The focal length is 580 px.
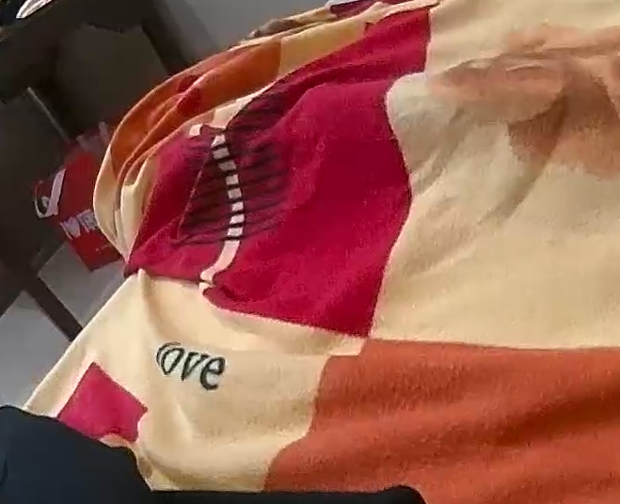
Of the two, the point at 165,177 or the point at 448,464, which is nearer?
the point at 448,464

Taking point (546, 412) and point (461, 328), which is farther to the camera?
point (461, 328)

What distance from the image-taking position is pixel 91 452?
0.229 meters

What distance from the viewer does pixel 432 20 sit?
0.368m

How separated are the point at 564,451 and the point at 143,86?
6.179 feet

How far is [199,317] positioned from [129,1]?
5.092 ft

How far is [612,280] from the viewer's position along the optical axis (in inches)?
8.00

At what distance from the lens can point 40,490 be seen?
234 mm

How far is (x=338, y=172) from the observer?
31.2cm

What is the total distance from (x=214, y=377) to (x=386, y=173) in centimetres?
13.2

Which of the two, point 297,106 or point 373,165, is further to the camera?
point 297,106

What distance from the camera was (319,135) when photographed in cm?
32.0

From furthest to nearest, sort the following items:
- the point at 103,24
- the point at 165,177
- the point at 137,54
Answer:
the point at 137,54 > the point at 103,24 > the point at 165,177

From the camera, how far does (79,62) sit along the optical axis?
75.91 inches

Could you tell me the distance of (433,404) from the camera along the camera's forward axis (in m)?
0.203

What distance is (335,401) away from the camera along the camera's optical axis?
0.737 ft

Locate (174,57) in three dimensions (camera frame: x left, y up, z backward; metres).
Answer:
(0.416, 0.628, -1.737)

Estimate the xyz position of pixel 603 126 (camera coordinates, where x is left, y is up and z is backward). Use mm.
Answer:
(-119, 57, -215)

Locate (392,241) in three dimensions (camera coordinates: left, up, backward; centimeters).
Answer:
(-3.9, 0.6, -27.7)

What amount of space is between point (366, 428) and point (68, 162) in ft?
5.310

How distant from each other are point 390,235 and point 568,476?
148 millimetres

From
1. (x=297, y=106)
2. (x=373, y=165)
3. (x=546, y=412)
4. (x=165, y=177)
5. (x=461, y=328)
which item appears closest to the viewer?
(x=546, y=412)

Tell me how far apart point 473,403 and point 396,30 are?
27.6 centimetres
